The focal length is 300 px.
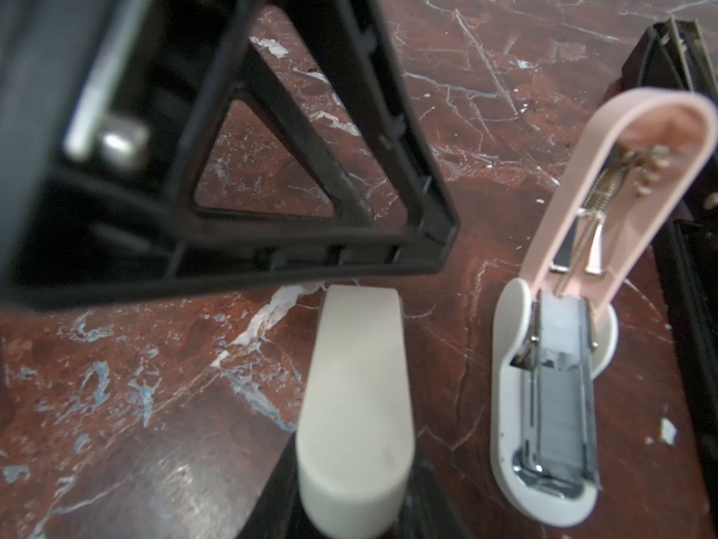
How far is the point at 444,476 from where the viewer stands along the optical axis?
0.315 ft

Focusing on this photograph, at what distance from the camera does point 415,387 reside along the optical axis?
10.9 cm

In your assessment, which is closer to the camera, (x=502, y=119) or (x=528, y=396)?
(x=528, y=396)

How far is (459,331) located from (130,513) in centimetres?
12.2

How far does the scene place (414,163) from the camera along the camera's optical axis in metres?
0.068

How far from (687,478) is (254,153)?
21.5cm

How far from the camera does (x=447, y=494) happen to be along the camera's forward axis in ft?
0.307

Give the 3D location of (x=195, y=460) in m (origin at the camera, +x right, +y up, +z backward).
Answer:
(-0.054, -0.058, -0.097)

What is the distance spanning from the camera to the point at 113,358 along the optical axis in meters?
0.114

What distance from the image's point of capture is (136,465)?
0.316ft

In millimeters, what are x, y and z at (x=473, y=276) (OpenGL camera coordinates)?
(49, -3, -132)

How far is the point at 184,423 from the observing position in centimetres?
10.3

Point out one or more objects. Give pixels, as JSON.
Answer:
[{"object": "cream plastic stapler", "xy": [356, 387]}]

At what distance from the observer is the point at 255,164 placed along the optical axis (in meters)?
0.167

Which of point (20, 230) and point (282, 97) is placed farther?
point (282, 97)

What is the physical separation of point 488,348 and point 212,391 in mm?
103

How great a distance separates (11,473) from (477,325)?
0.550 ft

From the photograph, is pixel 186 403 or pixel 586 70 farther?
pixel 586 70
